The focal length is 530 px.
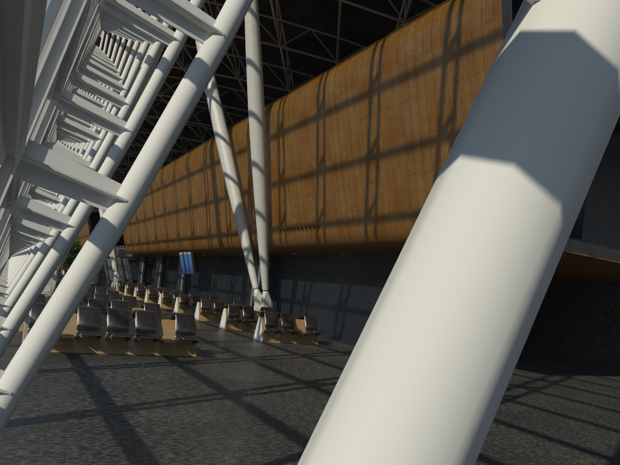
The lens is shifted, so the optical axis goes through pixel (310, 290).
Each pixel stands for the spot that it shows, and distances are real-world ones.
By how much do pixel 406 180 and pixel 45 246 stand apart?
8.50m

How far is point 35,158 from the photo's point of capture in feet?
8.85

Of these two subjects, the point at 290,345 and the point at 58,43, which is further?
the point at 290,345

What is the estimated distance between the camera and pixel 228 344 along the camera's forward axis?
14072 mm

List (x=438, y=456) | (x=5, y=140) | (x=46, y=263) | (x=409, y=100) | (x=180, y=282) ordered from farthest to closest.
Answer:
1. (x=180, y=282)
2. (x=409, y=100)
3. (x=46, y=263)
4. (x=5, y=140)
5. (x=438, y=456)

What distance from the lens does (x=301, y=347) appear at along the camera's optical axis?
15.2m

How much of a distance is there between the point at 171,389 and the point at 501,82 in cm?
774

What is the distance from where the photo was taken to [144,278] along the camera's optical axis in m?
44.9

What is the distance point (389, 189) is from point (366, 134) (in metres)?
1.72

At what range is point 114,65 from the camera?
58.9 ft

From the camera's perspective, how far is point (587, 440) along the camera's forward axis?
24.1 feet

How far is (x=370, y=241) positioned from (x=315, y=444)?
14.7 metres

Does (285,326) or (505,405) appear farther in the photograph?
(285,326)

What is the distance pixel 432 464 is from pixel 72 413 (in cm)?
633

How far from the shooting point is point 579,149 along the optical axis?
18.5 inches

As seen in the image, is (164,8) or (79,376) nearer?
(164,8)

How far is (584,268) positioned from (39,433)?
14.0 metres

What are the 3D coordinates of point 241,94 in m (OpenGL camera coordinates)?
(-5.92, 17.05, -46.36)

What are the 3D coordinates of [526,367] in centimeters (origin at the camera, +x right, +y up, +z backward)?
(657, -235, -1620)

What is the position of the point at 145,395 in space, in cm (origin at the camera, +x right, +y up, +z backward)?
(-222, -142, -719)

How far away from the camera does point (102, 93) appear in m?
7.83

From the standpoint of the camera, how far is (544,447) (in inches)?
263

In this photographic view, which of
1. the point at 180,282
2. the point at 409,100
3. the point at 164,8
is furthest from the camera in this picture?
the point at 180,282
